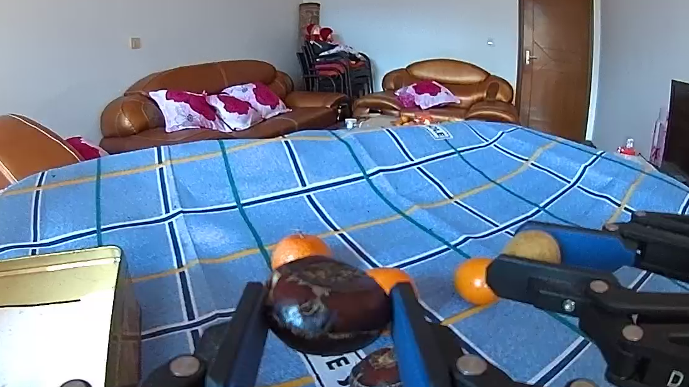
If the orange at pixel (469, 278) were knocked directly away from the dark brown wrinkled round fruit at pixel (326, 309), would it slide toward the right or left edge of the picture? Right.
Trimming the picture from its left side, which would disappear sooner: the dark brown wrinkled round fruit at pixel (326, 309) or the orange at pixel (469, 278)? The dark brown wrinkled round fruit.
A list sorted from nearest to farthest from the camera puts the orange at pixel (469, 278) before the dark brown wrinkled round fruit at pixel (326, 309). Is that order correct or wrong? Wrong.
